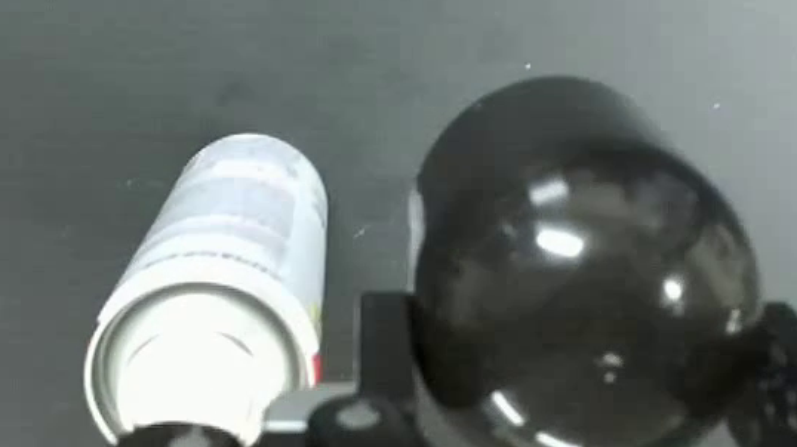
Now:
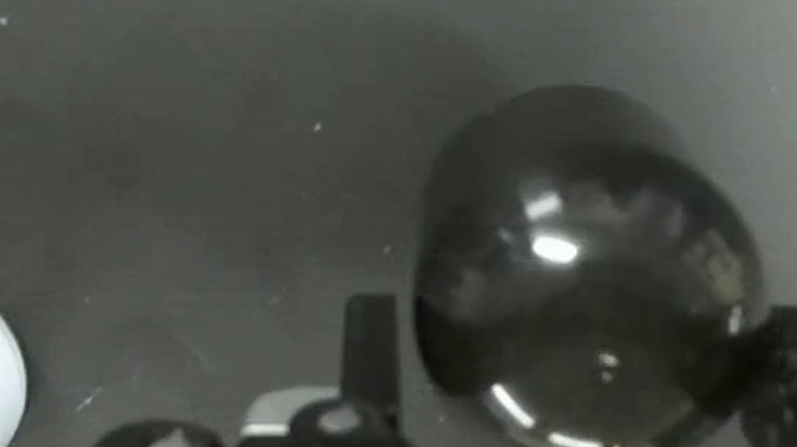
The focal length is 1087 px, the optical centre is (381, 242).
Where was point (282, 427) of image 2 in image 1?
on the gripper
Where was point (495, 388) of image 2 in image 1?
moved
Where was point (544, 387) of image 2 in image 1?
moved
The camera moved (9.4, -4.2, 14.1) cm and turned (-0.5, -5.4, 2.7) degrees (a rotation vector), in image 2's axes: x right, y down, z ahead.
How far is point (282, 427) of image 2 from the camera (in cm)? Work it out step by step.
In image 1: it moves with the camera, so can't triangulate
Depth ≈ 13.0 cm
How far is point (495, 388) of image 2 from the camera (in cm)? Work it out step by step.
In image 1: it moved, so can't triangulate
Depth ≈ 16.0 cm
